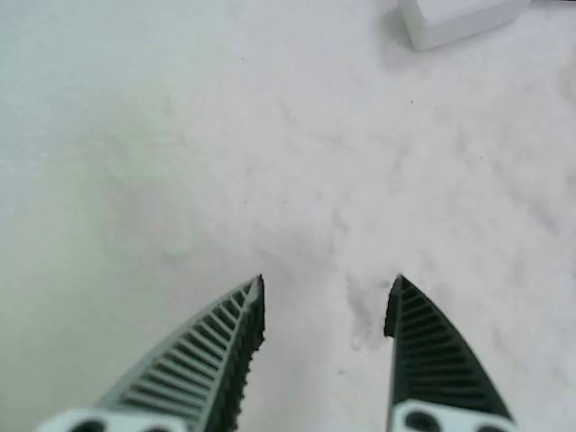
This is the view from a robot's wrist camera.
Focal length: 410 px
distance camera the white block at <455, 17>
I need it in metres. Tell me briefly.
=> The white block at <455, 17> appears at a camera distance of 0.165 m.
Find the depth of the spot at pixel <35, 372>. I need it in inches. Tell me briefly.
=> The spot at pixel <35, 372> sits 7.5 in from the camera.
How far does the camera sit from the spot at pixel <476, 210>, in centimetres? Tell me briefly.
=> In camera coordinates, the spot at pixel <476, 210> has a depth of 16.8 cm.
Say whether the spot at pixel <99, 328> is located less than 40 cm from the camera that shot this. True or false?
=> True.
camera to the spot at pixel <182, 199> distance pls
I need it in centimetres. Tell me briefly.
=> From the viewpoint of this photo, the spot at pixel <182, 199> is 19.4 cm away.
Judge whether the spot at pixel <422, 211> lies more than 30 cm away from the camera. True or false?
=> False.
